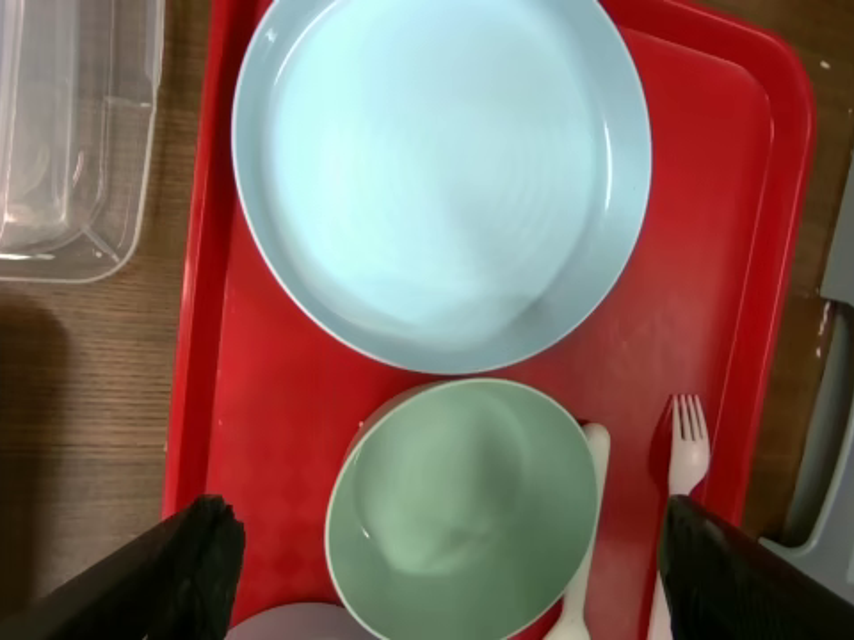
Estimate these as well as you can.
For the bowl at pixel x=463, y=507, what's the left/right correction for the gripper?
Right 0.6 cm

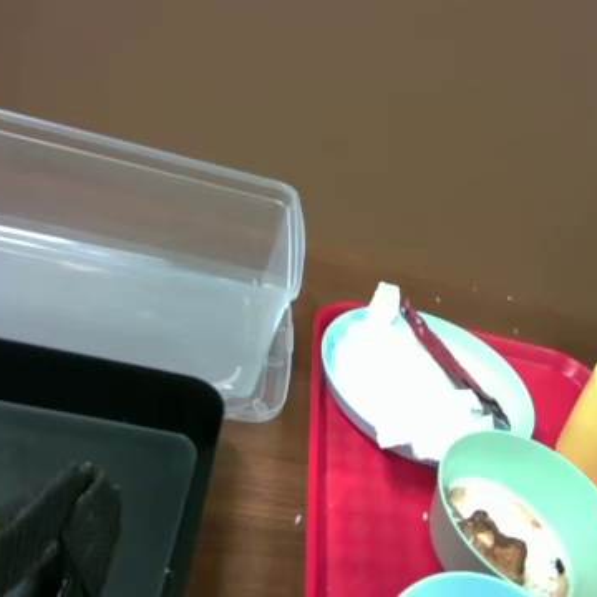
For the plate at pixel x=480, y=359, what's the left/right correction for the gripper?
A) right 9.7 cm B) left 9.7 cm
A

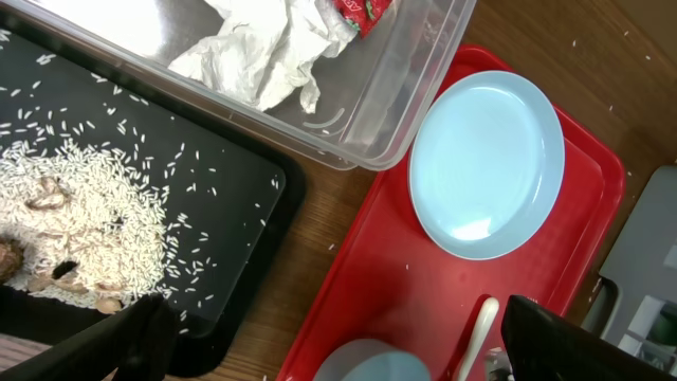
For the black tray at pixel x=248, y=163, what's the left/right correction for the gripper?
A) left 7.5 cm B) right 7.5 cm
A

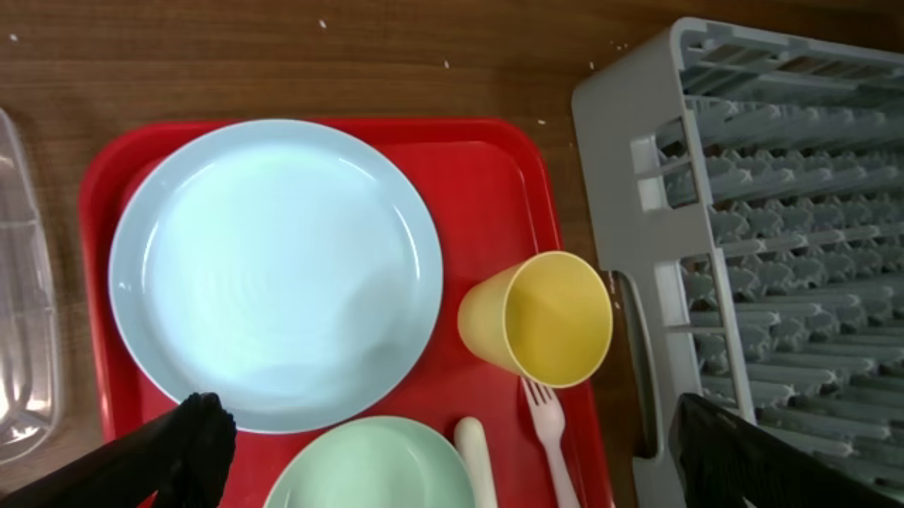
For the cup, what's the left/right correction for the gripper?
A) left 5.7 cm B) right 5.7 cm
B

